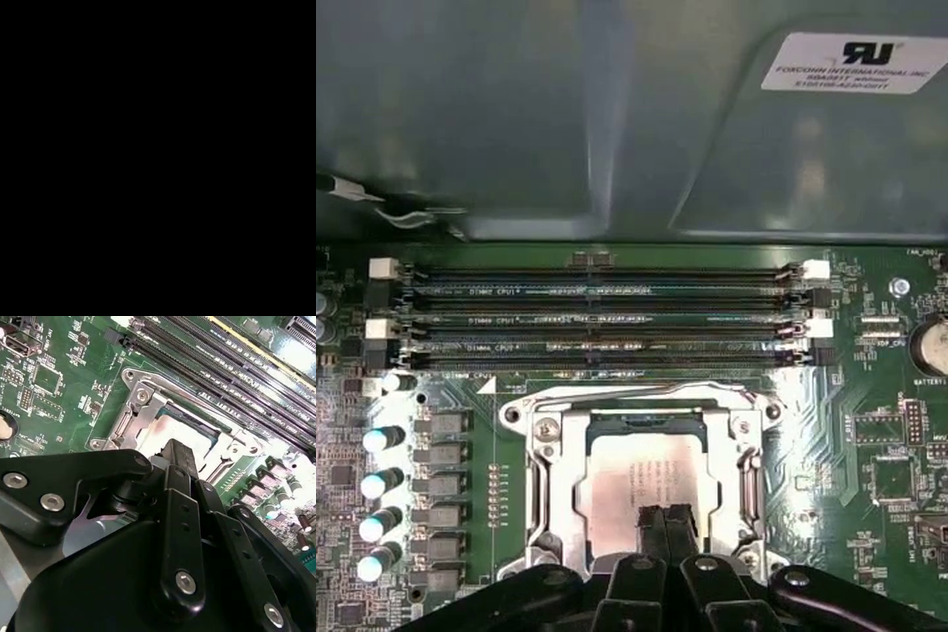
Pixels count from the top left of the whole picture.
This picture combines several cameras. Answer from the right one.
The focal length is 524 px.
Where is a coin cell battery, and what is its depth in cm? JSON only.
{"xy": [938, 347], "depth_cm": 19.5}
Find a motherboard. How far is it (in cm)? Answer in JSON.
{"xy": [873, 435], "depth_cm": 19.6}
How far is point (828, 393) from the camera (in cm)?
19.7
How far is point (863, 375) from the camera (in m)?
0.198
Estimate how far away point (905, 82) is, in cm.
9.5
